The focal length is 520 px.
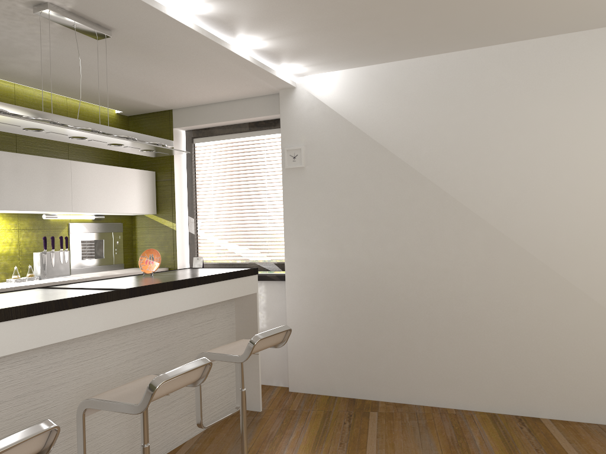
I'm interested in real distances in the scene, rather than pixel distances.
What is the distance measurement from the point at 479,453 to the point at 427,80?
2702 millimetres

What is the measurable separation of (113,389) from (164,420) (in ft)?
3.91

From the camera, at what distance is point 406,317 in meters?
4.19

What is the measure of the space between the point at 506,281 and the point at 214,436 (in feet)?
7.83

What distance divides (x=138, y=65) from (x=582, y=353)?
380 centimetres

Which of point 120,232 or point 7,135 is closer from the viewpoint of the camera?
point 7,135

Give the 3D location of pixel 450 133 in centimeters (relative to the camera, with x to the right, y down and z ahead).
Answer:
(114, -72, 405)

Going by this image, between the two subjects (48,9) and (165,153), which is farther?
(165,153)

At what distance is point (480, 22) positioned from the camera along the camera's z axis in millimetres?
3468

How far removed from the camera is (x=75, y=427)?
2.74 metres

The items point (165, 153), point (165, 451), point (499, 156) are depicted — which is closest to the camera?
point (165, 451)

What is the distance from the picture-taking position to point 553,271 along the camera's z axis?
12.4 ft

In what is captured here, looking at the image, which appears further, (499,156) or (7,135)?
(7,135)

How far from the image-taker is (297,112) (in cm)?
457

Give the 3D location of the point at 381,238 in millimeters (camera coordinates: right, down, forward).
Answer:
(639, 94, 4276)

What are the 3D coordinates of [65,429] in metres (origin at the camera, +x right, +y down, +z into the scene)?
(-1.21, 1.04, 2.69)

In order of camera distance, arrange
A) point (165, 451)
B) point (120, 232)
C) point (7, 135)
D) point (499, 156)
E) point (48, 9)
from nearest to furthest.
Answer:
point (48, 9)
point (165, 451)
point (499, 156)
point (7, 135)
point (120, 232)

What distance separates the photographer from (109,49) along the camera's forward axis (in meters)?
3.50

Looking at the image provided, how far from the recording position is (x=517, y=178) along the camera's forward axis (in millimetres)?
3855

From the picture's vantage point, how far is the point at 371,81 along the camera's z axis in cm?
430

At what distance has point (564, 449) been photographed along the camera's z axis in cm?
327

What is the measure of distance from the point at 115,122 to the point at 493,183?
3660mm

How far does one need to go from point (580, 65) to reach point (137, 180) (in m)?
3.87
